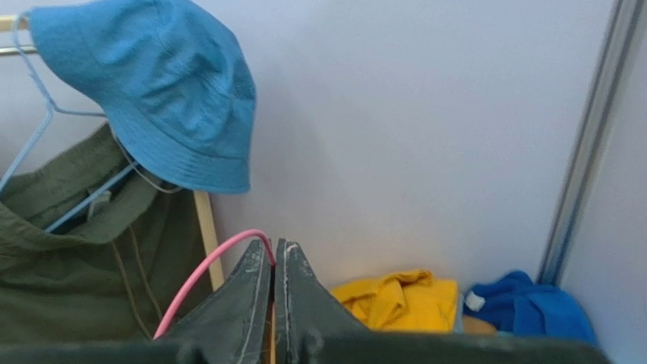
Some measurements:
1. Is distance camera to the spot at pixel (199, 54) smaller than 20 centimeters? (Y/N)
N.
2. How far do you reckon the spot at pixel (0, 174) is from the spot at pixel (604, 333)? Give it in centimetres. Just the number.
94.1
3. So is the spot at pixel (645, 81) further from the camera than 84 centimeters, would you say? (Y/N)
N.
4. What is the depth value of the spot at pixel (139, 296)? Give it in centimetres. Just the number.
67.1
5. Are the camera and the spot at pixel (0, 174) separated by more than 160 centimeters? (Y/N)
N.
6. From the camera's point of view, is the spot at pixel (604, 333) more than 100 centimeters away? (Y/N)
N.
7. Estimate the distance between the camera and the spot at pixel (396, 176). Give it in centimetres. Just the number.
78.8
